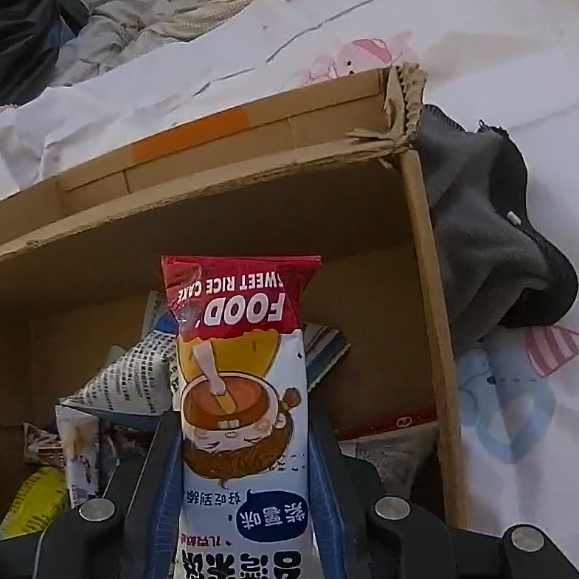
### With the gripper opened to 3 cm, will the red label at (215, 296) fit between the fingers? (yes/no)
yes

